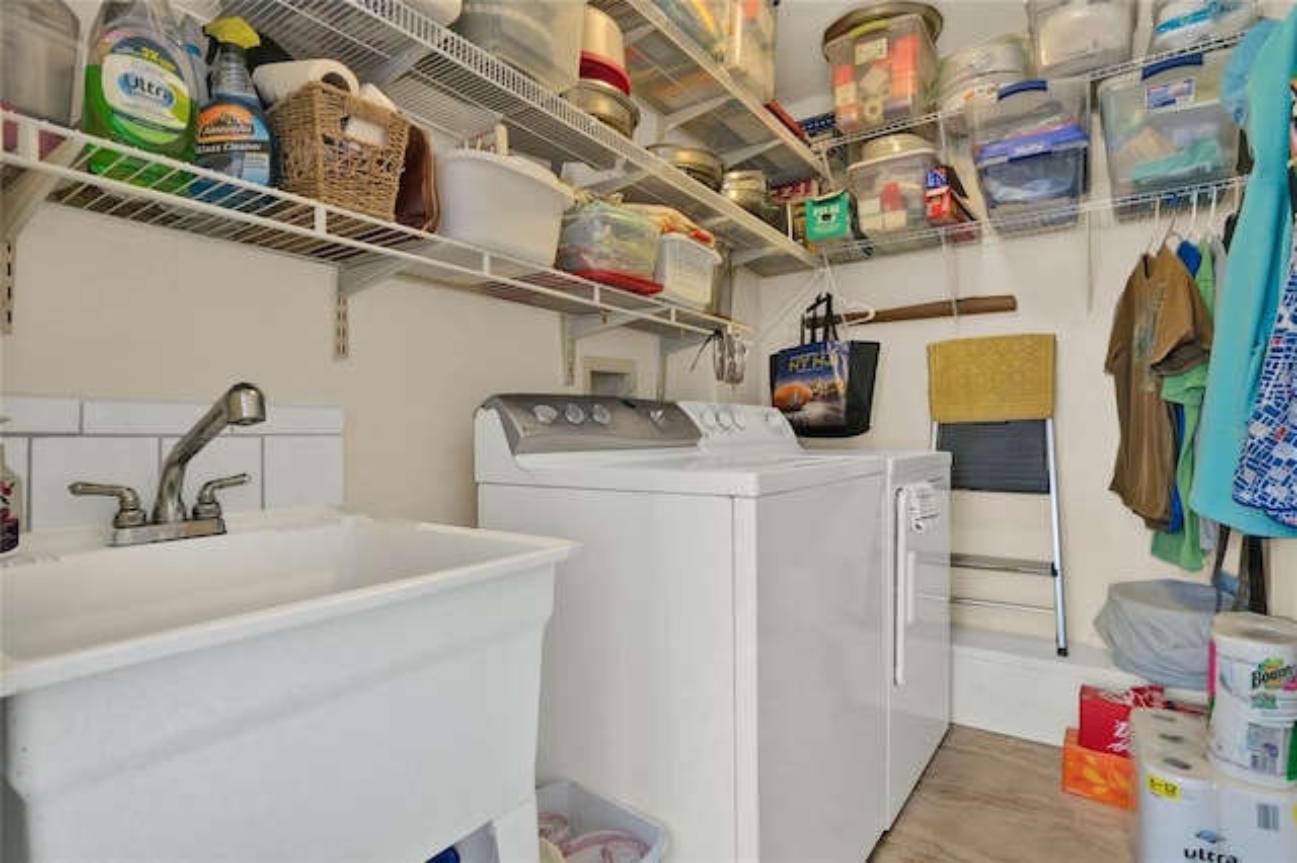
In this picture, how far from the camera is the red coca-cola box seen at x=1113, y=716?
Close to 205.9 cm.
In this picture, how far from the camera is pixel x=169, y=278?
Close to 131.3 cm.
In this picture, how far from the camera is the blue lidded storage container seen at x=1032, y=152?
Close to 218.4 cm.
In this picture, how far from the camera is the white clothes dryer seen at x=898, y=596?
Close to 180.7 cm.
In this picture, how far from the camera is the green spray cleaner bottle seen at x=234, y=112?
Close to 119.9 cm.
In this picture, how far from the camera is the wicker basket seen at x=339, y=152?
Close to 124.7 cm.
